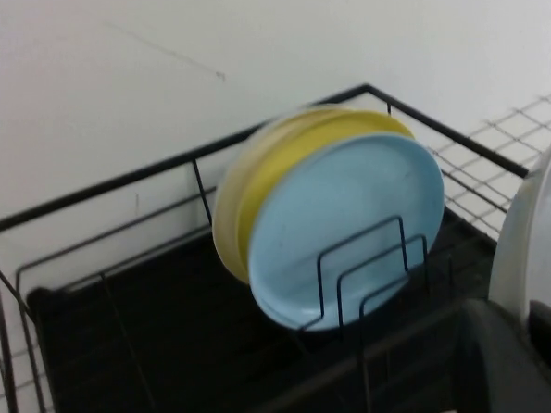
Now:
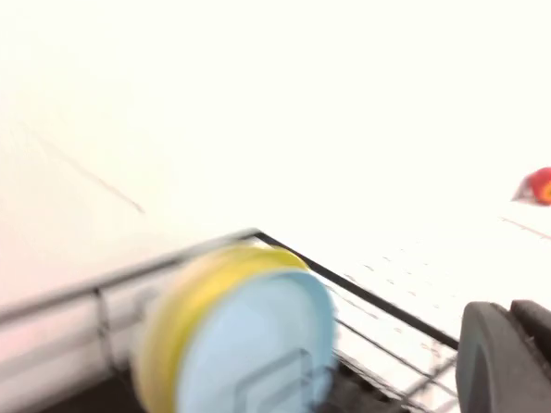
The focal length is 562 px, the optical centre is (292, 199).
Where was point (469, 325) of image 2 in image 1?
on the gripper
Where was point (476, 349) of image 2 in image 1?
on the gripper
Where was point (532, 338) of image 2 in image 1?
on the gripper
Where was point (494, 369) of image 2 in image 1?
on the gripper
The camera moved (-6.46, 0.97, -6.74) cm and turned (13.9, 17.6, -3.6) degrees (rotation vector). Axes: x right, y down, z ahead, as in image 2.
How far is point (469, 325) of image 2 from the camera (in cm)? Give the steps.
Match in image 1: it moves with the camera, so can't triangulate
Depth ≈ 11.0 cm
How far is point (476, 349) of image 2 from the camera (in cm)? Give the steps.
Match in image 1: it moves with the camera, so can't triangulate
Depth ≈ 10.3 cm
